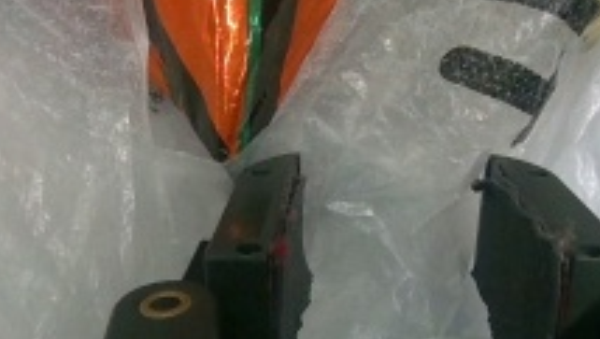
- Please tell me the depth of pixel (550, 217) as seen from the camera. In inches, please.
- about 3.1 in
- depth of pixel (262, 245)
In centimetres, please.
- about 7.4 cm
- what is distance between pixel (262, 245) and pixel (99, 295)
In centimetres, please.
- about 6.0 cm
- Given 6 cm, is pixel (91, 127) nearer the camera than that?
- nope
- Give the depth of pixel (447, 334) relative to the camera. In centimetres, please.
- about 12.2 cm
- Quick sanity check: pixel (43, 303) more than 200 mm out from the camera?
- nope
